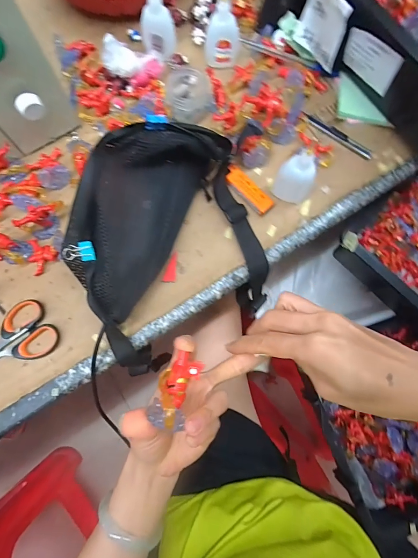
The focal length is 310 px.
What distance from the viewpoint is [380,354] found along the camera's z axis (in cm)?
20.7

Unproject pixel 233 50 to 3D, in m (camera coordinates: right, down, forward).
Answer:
(0.034, -0.318, 0.424)

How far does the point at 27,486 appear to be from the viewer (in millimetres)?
864

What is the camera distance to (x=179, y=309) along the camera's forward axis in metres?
0.38

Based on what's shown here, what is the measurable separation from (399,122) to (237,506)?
0.53 meters

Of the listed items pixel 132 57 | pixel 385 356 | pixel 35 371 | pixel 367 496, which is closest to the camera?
pixel 385 356

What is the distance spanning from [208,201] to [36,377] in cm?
29.5

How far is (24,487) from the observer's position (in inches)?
33.68

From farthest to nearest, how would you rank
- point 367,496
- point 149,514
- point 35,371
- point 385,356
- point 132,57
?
point 367,496 → point 132,57 → point 35,371 → point 149,514 → point 385,356

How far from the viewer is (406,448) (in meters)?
0.51

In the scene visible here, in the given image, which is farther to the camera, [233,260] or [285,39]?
[285,39]

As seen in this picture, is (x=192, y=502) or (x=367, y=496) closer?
(x=192, y=502)

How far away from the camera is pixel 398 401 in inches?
7.84

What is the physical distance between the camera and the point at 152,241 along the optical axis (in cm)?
32.6

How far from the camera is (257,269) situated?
1.288 ft

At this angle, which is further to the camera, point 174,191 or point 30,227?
point 30,227

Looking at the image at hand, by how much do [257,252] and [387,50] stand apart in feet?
0.92

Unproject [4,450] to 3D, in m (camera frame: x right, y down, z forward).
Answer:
(-0.715, 0.597, 1.064)

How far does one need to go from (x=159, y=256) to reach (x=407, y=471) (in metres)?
0.56

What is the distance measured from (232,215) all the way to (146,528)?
338mm

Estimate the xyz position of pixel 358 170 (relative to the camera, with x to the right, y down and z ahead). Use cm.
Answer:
(20.4, -14.9, 41.6)

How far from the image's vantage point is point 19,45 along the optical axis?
306mm

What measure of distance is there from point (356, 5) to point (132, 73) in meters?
0.28
